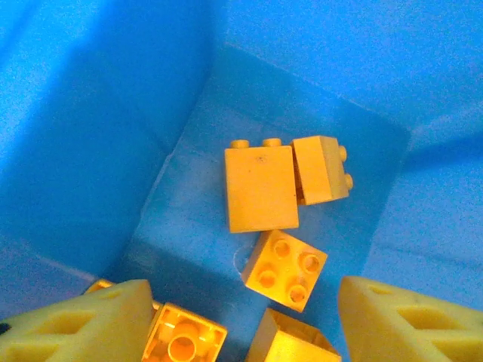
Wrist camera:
Figure out whether the orange-yellow legos @ 276,216 lies left or right of the hand.
=> right
How far ahead, along the approach direction, is the orange-yellow legos @ 276,216 from the gripper fingers, in mm?
=> 46 mm
